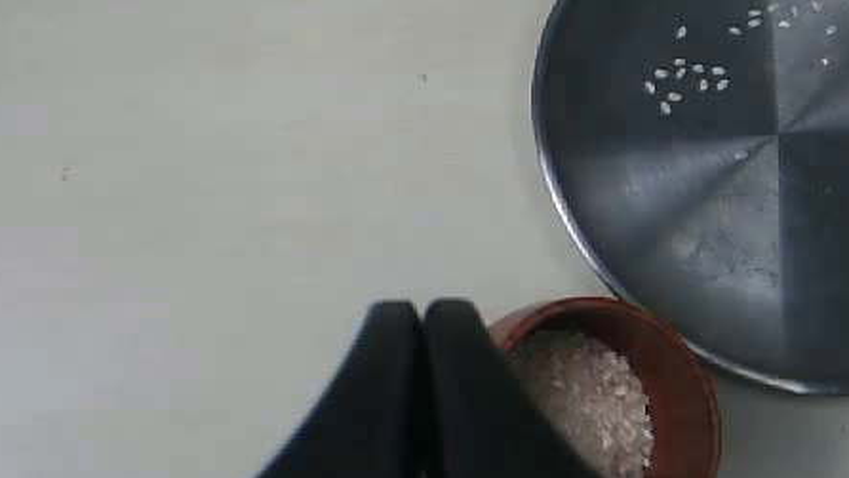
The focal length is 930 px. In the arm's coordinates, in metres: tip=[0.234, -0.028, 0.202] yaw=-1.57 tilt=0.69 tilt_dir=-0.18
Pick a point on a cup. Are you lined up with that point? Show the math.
Cup: pixel (688, 406)
Spot straight below the gripper: (323, 410)
Error right in the picture ≈ 0.104 m
Error up in the picture ≈ 0.000 m
Picture right, in the arm's axes = (cos(yaw), sin(yaw)) = (cos(-1.57), sin(-1.57)) = (0.001, -1.000)
Picture up, in the arm's axes = (-sin(yaw), cos(yaw)) = (1.000, 0.001)
Move = error right · picture right + error up · picture up = 0.104 · (0.001, -1.000) + 0.000 · (1.000, 0.001) = (0.000, -0.104) m
Goal = tip + move = (0.234, -0.028) + (0.000, -0.104) = (0.234, -0.132) m
Distance to move = √(0.000² + (-0.104)²) = 0.104 m
Lined up (within 0.02 m)? 0.104 ≥ 0.02, so no
